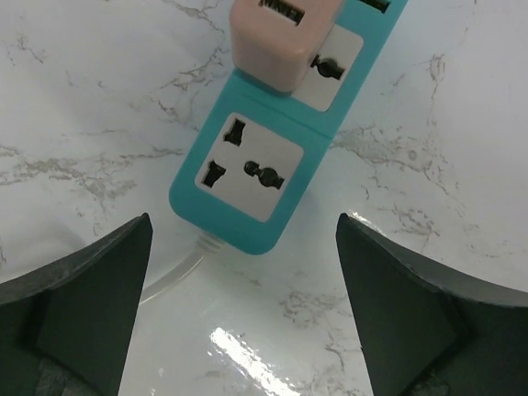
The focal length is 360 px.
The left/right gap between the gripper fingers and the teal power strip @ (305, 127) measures 25 mm to the right.
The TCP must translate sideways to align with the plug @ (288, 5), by 13 mm to the right.
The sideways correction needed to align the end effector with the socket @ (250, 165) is 3 mm to the right.
